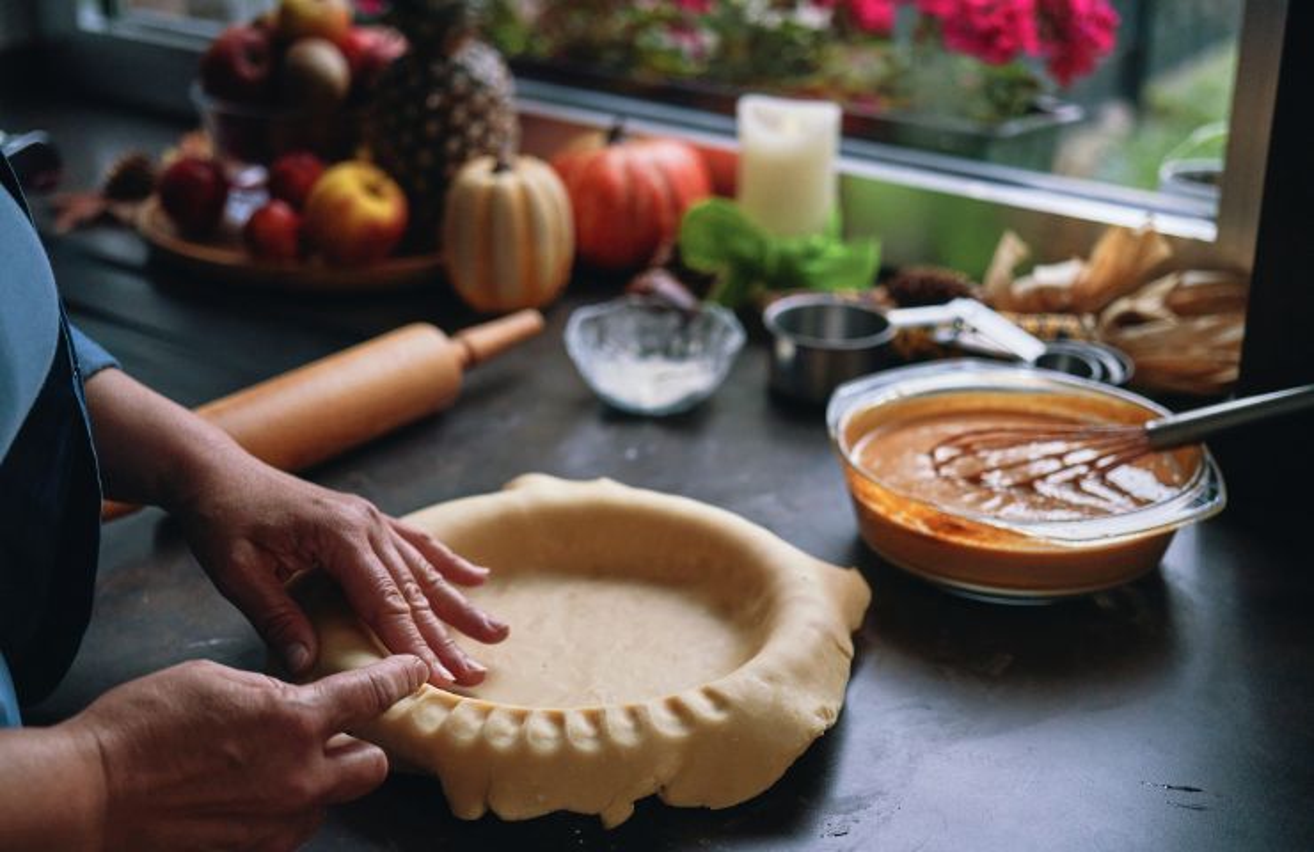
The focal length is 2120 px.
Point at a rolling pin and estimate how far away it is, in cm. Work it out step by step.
Position in the image: (357, 393)
Opposite edges: (102, 506), (542, 322)
Apparent size = sqrt((542 - 102)^2 + (506 - 322)^2) = 477 px
True size: about 31.8 cm
Distance = focal length * true size / apparent size = 2120 * 31.8 / 477 = 141.3 cm
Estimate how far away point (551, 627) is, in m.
1.209
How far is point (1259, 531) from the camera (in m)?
1.321
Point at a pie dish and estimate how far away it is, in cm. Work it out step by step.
Position in the image: (618, 655)
Opposite edges: (320, 671), (858, 623)
Apparent size = sqrt((858 - 320)^2 + (671 - 623)^2) = 540 px
True size: about 29.8 cm
Distance = focal length * true size / apparent size = 2120 * 29.8 / 540 = 117.0 cm
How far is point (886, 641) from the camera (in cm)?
121.8
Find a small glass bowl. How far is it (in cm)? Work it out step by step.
Position in the image: (993, 536)
Opposite edges: (837, 451), (1217, 512)
Apparent size = sqrt((1217 - 837)^2 + (512 - 451)^2) = 385 px
True size: about 22.5 cm
Distance = focal length * true size / apparent size = 2120 * 22.5 / 385 = 123.9 cm
